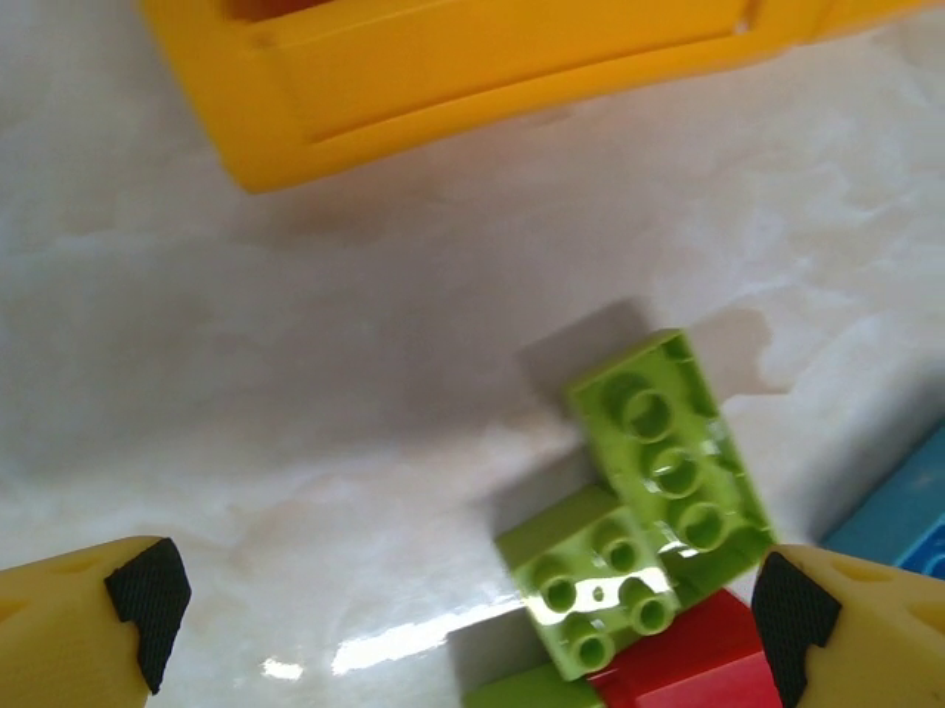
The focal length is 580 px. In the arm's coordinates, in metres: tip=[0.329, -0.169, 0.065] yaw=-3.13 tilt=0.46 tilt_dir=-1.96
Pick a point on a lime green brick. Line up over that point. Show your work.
Lime green brick: pixel (539, 686)
Spot straight below the gripper: (427, 488)
Offset right in the picture ~ 0.026 m
Offset up in the picture ~ -0.048 m
Picture right, in the arm's axes = (cos(yaw), sin(yaw)) = (cos(-3.13), sin(-3.13)) = (-1.000, -0.012)
Picture up, in the arm's axes = (-sin(yaw), cos(yaw)) = (0.012, -1.000)
Move = offset right * picture right + offset up * picture up = 0.026 * (-1.000, -0.012) + (-0.048) * (0.012, -1.000) = (-0.027, 0.048) m
New position = tip + move = (0.329, -0.169) + (-0.027, 0.048) = (0.302, -0.121) m
Distance to move = sqrt((-0.027)**2 + 0.048**2) = 0.055 m
Already lined up (within 0.02 m)? 0.055 >= 0.02, so no
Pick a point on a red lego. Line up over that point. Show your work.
Red lego: pixel (706, 663)
Spot straight below the gripper: (427, 488)
Offset right in the picture ~ 0.059 m
Offset up in the picture ~ -0.035 m
Picture right, in the arm's axes = (cos(yaw), sin(yaw)) = (cos(-3.13), sin(-3.13)) = (-1.000, -0.012)
Picture up, in the arm's axes = (-sin(yaw), cos(yaw)) = (0.012, -1.000)
Move = offset right * picture right + offset up * picture up = 0.059 * (-1.000, -0.012) + (-0.035) * (0.012, -1.000) = (-0.059, 0.034) m
New position = tip + move = (0.329, -0.169) + (-0.059, 0.034) = (0.270, -0.135) m
Distance to move = sqrt((-0.059)**2 + 0.034**2) = 0.068 m
Already lined up (within 0.02 m)? 0.068 >= 0.02, so no
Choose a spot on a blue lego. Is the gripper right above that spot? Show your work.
Blue lego: pixel (897, 530)
Spot straight below the gripper: (427, 488)
Offset right in the picture ~ 0.118 m
Offset up in the picture ~ -0.010 m
Picture right, in the arm's axes = (cos(yaw), sin(yaw)) = (cos(-3.13), sin(-3.13)) = (-1.000, -0.012)
Picture up, in the arm's axes = (-sin(yaw), cos(yaw)) = (0.012, -1.000)
Move = offset right * picture right + offset up * picture up = 0.118 * (-1.000, -0.012) + (-0.010) * (0.012, -1.000) = (-0.118, 0.009) m
New position = tip + move = (0.329, -0.169) + (-0.118, 0.009) = (0.211, -0.160) m
Distance to move = sqrt((-0.118)**2 + 0.009**2) = 0.118 m
Lined up (within 0.02 m)? 0.118 >= 0.02, so no
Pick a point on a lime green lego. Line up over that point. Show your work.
Lime green lego: pixel (592, 581)
Spot straight below the gripper: (427, 488)
Offset right in the picture ~ 0.035 m
Offset up in the picture ~ -0.017 m
Picture right, in the arm's axes = (cos(yaw), sin(yaw)) = (cos(-3.13), sin(-3.13)) = (-1.000, -0.012)
Picture up, in the arm's axes = (-sin(yaw), cos(yaw)) = (0.012, -1.000)
Move = offset right * picture right + offset up * picture up = 0.035 * (-1.000, -0.012) + (-0.017) * (0.012, -1.000) = (-0.035, 0.017) m
New position = tip + move = (0.329, -0.169) + (-0.035, 0.017) = (0.294, -0.152) m
Distance to move = sqrt((-0.035)**2 + 0.017**2) = 0.039 m
Already lined up (within 0.02 m)? 0.039 >= 0.02, so no
